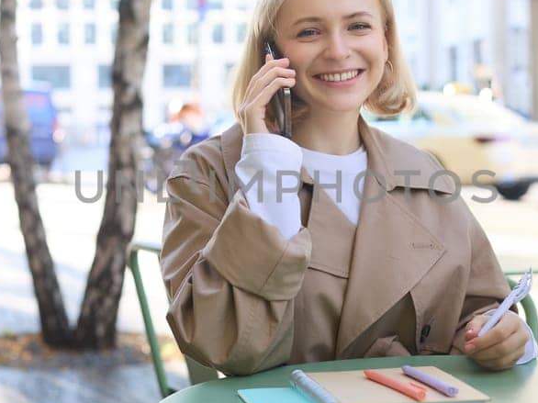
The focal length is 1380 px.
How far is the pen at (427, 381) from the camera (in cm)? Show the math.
Edge pixels: (402, 366), (457, 394)
Actual span across the line of sight ~ 8.6 cm
Span in pixels = sqrt((457 - 402)**2 + (394 - 366)**2) = 62 px
Distance from the camera = focal length * actual span / span in pixels = 1380 * 8.6 / 62 = 191.4 cm
